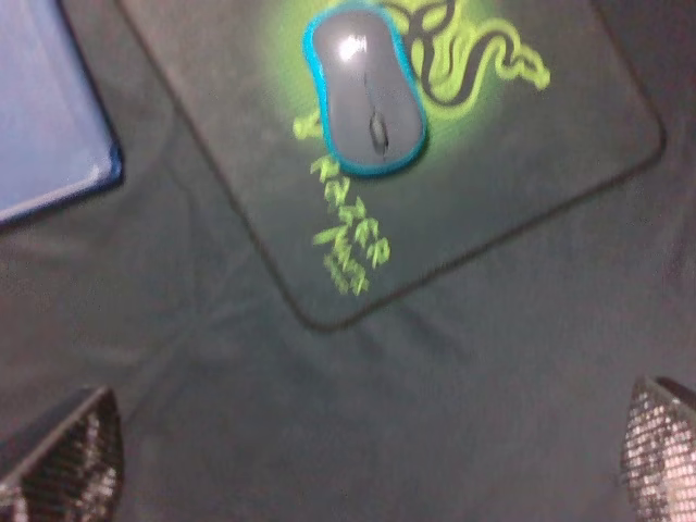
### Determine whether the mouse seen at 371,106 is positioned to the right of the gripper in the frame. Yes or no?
Yes

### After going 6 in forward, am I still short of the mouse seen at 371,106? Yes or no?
Yes

